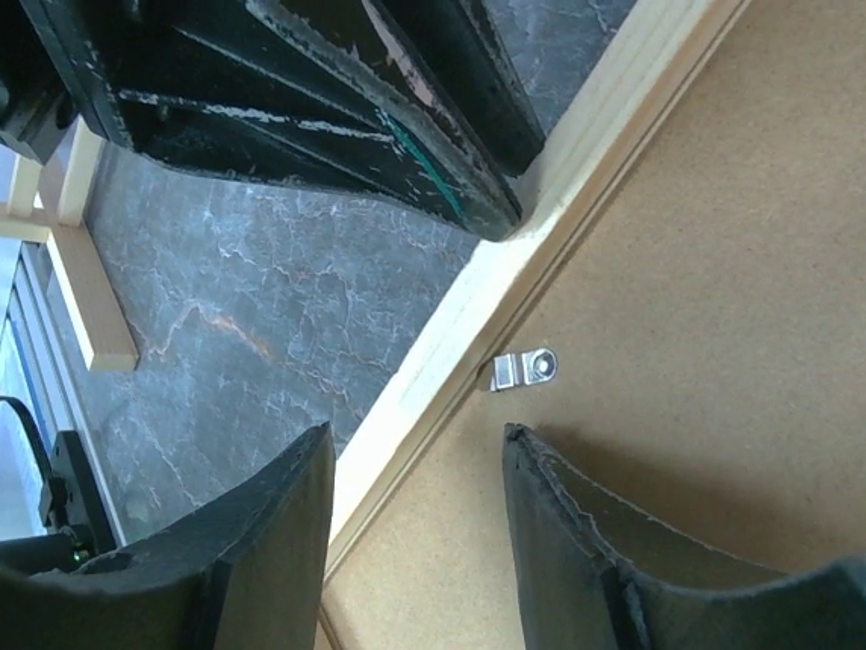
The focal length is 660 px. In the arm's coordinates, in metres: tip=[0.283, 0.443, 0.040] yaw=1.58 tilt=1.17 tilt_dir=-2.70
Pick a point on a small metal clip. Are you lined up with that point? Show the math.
Small metal clip: at (524, 370)
Spot straight below the gripper: (477, 438)
Offset right in the image ≈ 0.016 m
Offset up in the image ≈ 0.016 m
Image right, in the arm's axes = (cos(yaw), sin(yaw)) = (cos(1.58), sin(1.58)) = (-0.009, 1.000)
Image up, in the arm's axes = (-sin(yaw), cos(yaw)) = (-1.000, -0.009)
Move = offset right × image right + offset up × image up = 0.016 × (-0.009, 1.000) + 0.016 × (-1.000, -0.009) = (-0.016, 0.016) m
Goal = tip + move = (0.283, 0.443) + (-0.016, 0.016) = (0.267, 0.459) m
Length of the move = √((-0.016)² + 0.016²) = 0.023 m
Lined up (within 0.02 m)? 0.023 ≥ 0.02, so no
